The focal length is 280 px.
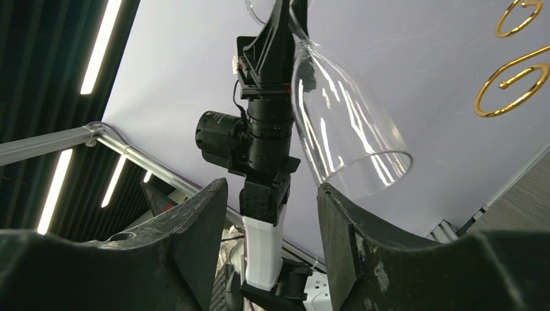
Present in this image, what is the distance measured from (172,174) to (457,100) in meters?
0.733

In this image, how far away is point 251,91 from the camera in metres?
0.286

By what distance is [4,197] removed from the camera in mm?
2107

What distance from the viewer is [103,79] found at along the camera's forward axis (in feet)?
7.017

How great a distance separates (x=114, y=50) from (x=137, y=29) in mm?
1713

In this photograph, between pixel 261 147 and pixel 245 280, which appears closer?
pixel 261 147

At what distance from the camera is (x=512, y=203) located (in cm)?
54.9

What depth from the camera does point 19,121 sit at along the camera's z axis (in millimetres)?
1745

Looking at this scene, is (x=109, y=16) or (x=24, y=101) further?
(x=109, y=16)

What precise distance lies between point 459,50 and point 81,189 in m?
3.275

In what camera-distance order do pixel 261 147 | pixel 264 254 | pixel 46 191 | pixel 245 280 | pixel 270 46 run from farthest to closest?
pixel 46 191 > pixel 245 280 > pixel 264 254 > pixel 261 147 > pixel 270 46

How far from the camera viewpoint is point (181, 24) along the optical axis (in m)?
0.658

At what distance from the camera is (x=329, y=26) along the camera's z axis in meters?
0.615

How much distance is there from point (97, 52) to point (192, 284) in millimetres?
2389

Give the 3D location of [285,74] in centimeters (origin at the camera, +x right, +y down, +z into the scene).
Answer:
(0.8, -7.9, 27.0)

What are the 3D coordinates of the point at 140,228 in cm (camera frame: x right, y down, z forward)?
(-4.1, 2.2, 8.4)

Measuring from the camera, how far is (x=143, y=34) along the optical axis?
2.230ft
